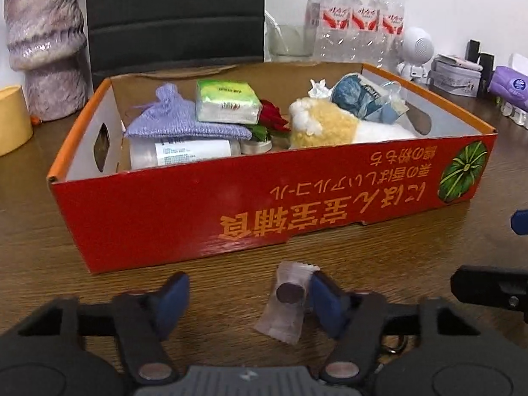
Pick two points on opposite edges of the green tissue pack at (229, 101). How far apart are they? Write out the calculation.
True size ~ 5.1 cm
Edge pixels: (195, 100), (260, 103)
Size in the image = sqrt((260 - 195)**2 + (103 - 100)**2) = 65 px
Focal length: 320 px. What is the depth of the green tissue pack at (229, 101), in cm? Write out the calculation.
Distance = focal length * true size / size in the image = 320 * 5.1 / 65 = 25.1 cm
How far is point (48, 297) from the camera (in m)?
0.165
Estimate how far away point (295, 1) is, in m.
0.499
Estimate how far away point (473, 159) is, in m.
0.212
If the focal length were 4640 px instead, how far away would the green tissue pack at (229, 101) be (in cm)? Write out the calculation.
Distance = focal length * true size / size in the image = 4640 * 5.1 / 65 = 364.1 cm
